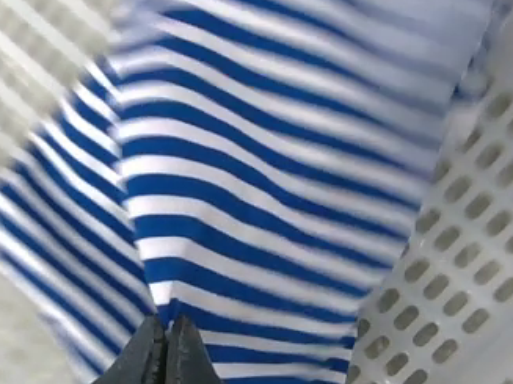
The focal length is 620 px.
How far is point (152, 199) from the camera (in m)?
0.175
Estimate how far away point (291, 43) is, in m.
0.184
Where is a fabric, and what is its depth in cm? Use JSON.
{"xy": [229, 174], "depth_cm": 18.0}
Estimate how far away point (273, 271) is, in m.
0.184
